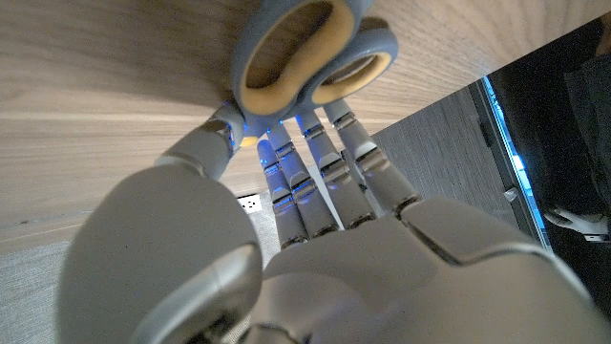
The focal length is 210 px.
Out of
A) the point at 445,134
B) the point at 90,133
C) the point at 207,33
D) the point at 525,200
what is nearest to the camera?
the point at 207,33

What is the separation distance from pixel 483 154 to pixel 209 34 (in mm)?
1536

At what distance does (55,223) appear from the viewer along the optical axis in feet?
0.640

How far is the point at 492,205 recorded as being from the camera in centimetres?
118.0

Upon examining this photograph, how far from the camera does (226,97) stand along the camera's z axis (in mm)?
102

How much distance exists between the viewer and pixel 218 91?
3.78 inches

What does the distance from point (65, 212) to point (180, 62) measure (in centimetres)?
19.6

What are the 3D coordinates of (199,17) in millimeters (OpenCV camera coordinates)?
(-30, -44, 63)

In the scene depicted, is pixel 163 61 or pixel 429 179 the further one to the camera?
pixel 429 179

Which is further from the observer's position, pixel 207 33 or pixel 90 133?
pixel 90 133

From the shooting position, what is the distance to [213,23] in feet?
0.217

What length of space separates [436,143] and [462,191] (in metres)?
0.300

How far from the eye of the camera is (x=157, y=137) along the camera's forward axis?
115mm

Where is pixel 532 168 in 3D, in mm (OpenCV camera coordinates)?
(1094, -38, 1003)

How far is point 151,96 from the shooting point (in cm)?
8.6

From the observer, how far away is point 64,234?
0.243 m

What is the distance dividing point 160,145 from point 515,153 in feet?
4.734

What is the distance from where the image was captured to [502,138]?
3.457 ft

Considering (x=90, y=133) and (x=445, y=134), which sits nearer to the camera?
(x=90, y=133)

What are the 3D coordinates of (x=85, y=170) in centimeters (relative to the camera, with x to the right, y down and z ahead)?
(-12.7, -0.4, 12.5)

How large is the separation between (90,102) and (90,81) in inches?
0.49

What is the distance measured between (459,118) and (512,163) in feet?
1.118

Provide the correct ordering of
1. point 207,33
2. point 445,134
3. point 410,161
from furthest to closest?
point 410,161
point 445,134
point 207,33
